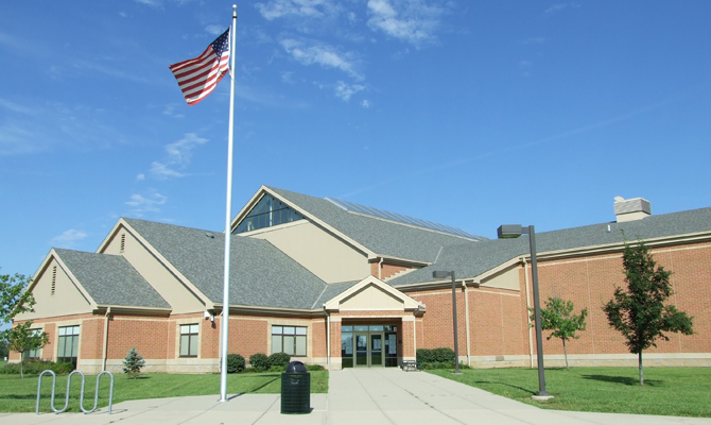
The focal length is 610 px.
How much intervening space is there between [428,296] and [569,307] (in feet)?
26.1

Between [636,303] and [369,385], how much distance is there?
10.2 metres

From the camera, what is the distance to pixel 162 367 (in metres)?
33.1

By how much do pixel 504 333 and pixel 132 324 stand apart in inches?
819

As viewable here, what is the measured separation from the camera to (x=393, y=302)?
1307 inches

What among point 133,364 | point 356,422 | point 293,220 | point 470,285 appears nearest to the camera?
point 356,422

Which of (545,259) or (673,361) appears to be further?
(545,259)

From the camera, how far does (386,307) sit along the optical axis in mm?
33125

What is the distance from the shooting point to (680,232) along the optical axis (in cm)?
3158

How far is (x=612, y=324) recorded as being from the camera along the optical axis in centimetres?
2295

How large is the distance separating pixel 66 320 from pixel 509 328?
82.9 ft

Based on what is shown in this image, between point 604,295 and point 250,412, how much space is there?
25.0m

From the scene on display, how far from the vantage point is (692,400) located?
15875 mm

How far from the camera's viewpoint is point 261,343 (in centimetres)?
3331

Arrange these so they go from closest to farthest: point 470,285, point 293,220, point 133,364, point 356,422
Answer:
point 356,422, point 133,364, point 470,285, point 293,220

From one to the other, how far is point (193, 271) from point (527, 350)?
65.8ft

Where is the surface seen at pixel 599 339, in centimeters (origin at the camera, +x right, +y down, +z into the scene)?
(1344, 700, 3341)

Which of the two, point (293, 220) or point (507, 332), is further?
point (293, 220)

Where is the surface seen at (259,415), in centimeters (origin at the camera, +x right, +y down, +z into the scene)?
(-221, 468, 1393)

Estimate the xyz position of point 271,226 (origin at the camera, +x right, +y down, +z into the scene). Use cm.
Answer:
(-631, 107, 4525)

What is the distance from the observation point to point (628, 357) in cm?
3244

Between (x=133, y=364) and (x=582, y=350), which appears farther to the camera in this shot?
(x=582, y=350)

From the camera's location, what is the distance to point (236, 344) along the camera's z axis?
32.1 m
